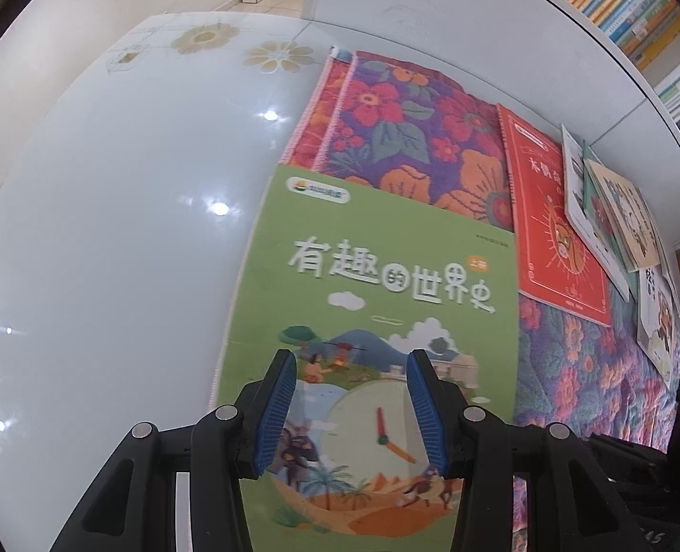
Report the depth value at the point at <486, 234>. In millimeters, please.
It's roughly 178 millimeters from the lens.
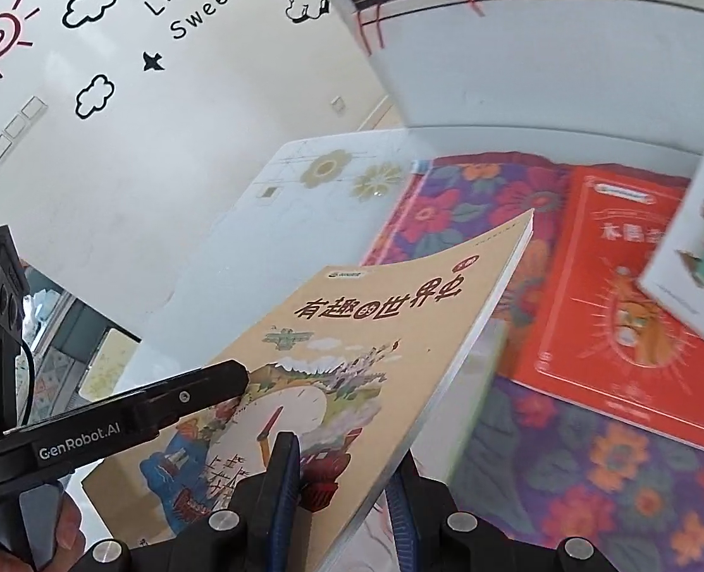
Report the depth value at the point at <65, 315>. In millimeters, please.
It's roughly 1233 millimeters from the lens.
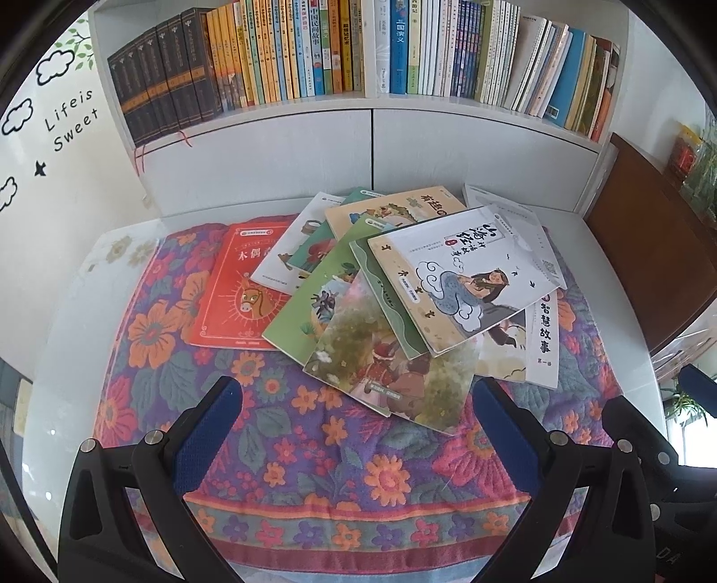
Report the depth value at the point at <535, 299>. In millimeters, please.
It's roughly 300 millimeters from the lens.
